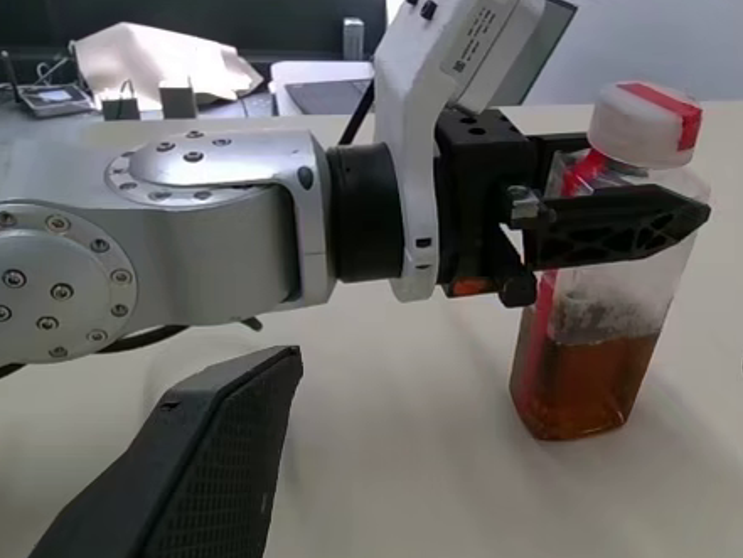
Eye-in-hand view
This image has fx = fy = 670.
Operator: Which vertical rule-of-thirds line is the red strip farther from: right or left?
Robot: Left
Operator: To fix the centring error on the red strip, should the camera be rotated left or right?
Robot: Right
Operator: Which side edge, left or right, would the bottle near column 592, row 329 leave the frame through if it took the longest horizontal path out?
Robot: Left
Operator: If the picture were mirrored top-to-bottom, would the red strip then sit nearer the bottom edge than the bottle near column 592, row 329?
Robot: Yes
